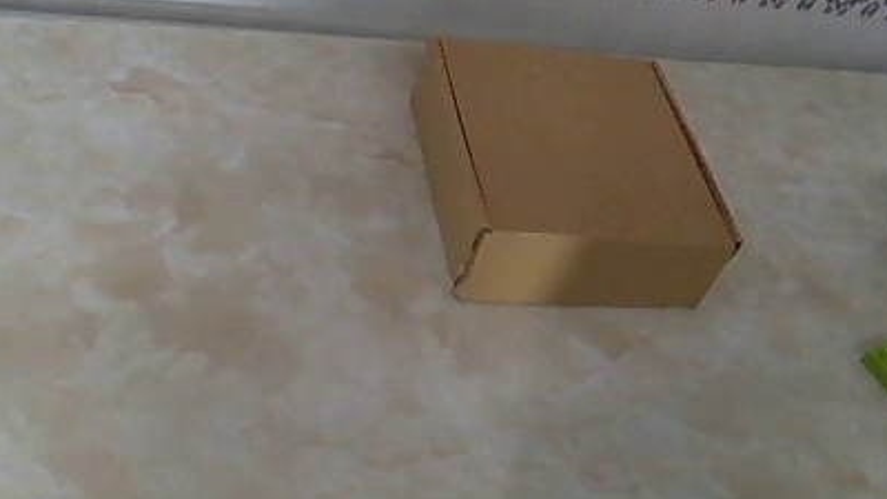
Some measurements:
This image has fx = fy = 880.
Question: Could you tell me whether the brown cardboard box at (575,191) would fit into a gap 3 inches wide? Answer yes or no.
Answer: No.

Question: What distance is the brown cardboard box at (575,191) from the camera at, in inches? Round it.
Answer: Approx. 18 inches.

